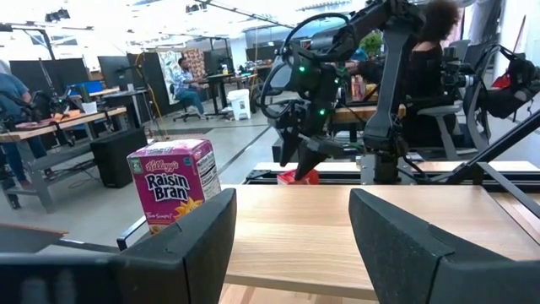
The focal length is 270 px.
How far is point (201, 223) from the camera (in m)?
0.07
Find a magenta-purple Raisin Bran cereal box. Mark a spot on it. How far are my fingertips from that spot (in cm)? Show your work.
Where the fingertips would meet: at (297, 202), depth: about 11.0 cm
Magenta-purple Raisin Bran cereal box: at (173, 165), depth: about 25.6 cm
Ahead = object depth - fingertip depth = 25.6 - 11.0 = 14.6 cm
Right of the fingertips: about -10.2 cm
Down from the fingertips: about -0.9 cm
Distance = sqrt(ahead^2 + right^2 + down^2) = sqrt(14.6^2 + (-10.2)^2 + (-0.9)^2) = 17.8 cm
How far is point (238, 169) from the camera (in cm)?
310.6
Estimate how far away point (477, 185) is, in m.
0.36
